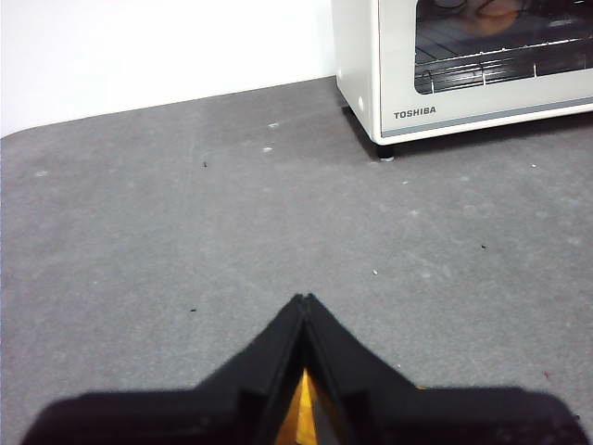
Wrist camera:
**Question:** Checking: how far is the oven at pixel column 463, row 69 from the spot at pixel column 246, row 233 (centimeters)? No need to be exact. Digits only.
**Answer:** 25

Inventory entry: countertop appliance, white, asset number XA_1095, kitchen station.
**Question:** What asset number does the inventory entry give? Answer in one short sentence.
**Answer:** The asset number is XA_1095.

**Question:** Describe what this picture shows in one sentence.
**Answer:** A dark gripper reaches over a speckled grey surface with a white Toshiba appliance at the upper right and something orange partly hidden between the gripper's fingers.

**Question:** how far the spot at pixel column 309, row 132 from the spot at pixel column 450, row 63
[centimeters] No need to be exact. Digits only.
**Answer:** 20

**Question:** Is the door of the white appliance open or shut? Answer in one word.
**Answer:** Shut

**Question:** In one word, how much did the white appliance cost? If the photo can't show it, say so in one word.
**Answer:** Unknown

